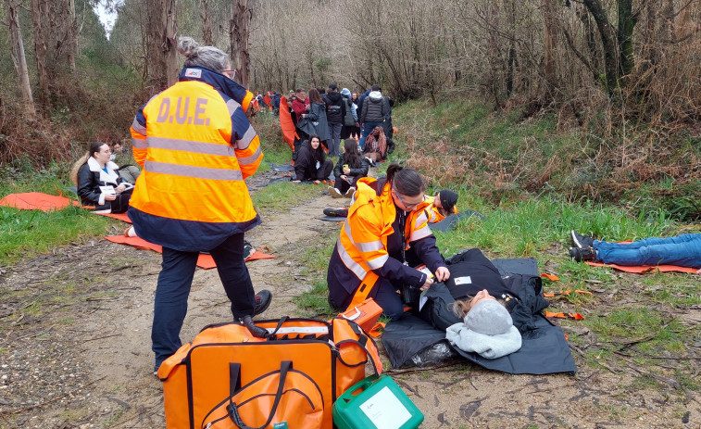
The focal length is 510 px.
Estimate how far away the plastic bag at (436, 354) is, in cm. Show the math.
Opposite edges: (414, 366), (451, 348)
True size ≈ 25.5 cm
Size in pixels = sqrt((451 - 414)^2 + (366 - 348)^2) = 41 px
Depth = focal length * true size / size in pixels = 510 * 25.5 / 41 = 317.2 cm
